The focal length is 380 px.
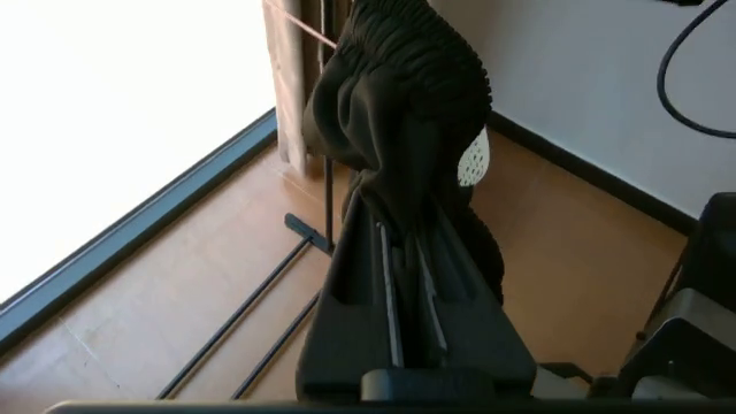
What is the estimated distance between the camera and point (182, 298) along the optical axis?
1.17m

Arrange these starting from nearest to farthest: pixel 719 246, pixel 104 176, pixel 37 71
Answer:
pixel 719 246
pixel 37 71
pixel 104 176

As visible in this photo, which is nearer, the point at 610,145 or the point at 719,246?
the point at 719,246

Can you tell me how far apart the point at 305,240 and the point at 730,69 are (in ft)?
4.47

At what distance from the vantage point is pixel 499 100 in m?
1.59

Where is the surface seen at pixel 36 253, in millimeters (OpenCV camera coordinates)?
(-963, 136, 1081)

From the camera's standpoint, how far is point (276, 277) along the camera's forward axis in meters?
1.23

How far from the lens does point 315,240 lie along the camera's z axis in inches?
51.17

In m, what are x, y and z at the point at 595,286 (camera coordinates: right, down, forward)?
(0.796, 0.276, 1.283)

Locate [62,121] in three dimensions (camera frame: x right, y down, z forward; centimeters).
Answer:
(-74.2, -21.1, 90.7)

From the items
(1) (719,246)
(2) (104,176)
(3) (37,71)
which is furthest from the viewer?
(2) (104,176)

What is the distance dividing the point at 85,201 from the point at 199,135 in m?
0.40

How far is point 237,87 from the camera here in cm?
130.5

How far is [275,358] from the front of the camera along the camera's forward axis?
43.00 inches

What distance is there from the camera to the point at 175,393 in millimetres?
1018

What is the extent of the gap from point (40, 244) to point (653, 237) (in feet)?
6.82

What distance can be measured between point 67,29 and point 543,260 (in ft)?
4.90

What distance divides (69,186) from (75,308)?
378mm

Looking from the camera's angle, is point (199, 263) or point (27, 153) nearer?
point (27, 153)

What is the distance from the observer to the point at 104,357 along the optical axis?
41.53 inches

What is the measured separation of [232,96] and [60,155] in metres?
0.55

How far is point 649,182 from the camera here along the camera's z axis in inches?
54.76

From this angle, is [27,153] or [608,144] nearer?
[27,153]
